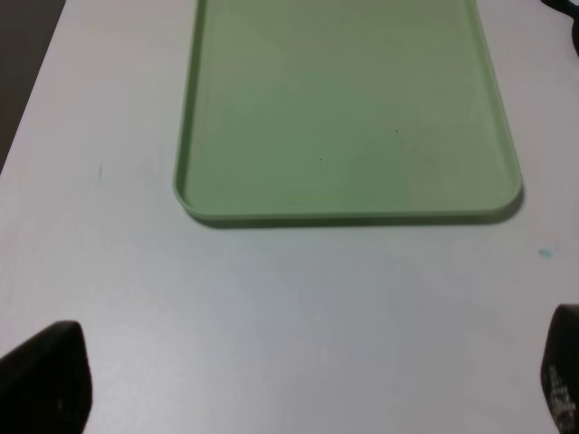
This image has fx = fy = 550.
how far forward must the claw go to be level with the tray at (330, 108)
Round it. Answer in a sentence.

The fingertips would draw level with the tray at (330, 108) after a forward move of 14 inches.

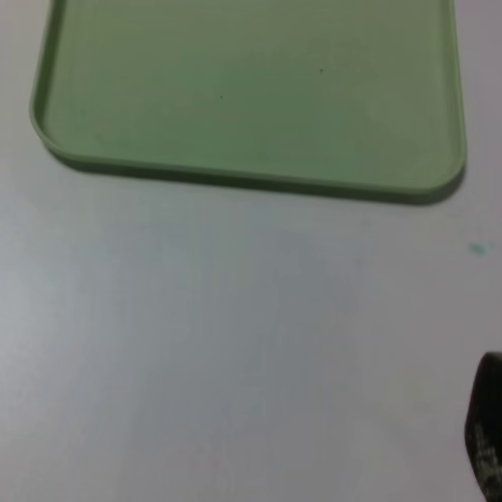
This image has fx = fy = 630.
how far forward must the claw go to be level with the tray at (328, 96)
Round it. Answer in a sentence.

The fingertips would draw level with the tray at (328, 96) after a forward move of 12 inches.

